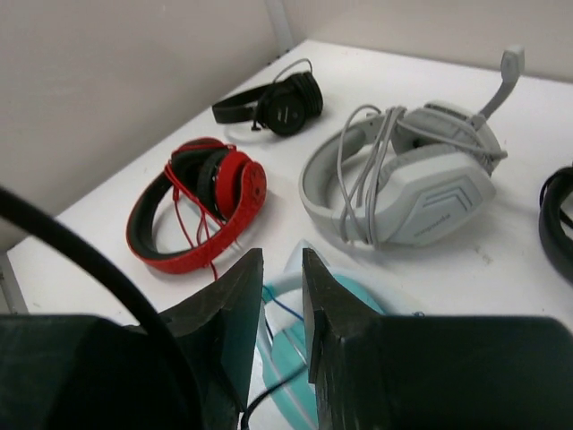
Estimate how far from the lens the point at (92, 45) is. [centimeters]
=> Around 56 centimeters.
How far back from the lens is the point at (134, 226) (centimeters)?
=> 45 centimeters, roughly.
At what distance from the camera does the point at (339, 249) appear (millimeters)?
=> 389 millimeters, roughly.
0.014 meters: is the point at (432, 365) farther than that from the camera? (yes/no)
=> yes
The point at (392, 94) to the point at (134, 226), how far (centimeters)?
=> ~43 centimeters
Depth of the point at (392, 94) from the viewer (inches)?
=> That's 22 inches.
